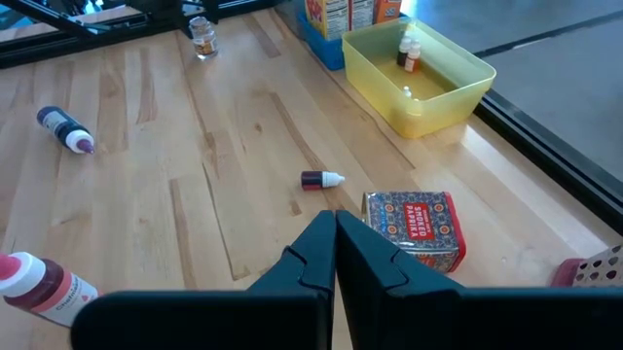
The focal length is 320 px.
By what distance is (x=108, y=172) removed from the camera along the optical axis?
1.301 feet

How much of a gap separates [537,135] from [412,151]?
0.14 metres

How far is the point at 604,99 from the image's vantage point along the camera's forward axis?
1.68 metres

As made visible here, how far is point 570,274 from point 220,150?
1.279 ft

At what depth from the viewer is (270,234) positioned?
32.8 centimetres

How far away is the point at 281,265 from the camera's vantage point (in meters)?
0.07

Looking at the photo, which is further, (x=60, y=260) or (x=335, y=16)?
(x=335, y=16)

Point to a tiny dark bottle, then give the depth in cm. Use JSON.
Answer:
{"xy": [320, 180], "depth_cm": 35.2}

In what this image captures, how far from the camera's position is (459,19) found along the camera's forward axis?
91.74 inches

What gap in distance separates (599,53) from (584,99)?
536mm

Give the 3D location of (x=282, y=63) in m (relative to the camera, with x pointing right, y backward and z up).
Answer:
(-0.044, -0.535, 0.189)

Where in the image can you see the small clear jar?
[202, 39]

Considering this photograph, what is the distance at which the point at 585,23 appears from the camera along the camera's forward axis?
219.7 cm

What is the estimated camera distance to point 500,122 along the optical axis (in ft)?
1.29

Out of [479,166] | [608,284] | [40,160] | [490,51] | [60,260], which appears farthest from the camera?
[490,51]

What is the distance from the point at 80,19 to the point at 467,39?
2272 millimetres

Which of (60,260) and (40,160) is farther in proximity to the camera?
(40,160)

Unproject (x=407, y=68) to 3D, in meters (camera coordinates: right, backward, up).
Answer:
(0.151, -0.486, 0.165)

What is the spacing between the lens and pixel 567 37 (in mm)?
2107
